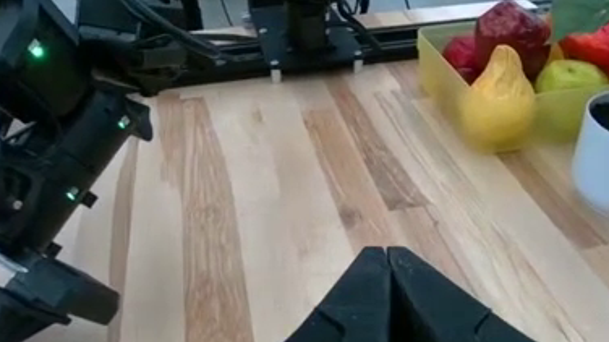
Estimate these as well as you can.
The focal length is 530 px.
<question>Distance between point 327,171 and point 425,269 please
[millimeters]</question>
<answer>423 millimeters.</answer>
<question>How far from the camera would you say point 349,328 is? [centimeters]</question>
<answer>6.9 centimeters.</answer>
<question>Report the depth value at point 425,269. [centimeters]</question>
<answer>9.0 centimeters.</answer>
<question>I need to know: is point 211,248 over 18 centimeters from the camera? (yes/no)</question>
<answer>Yes.</answer>
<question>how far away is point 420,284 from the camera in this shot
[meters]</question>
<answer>0.083 meters.</answer>
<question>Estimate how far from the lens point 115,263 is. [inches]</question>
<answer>16.8 inches.</answer>
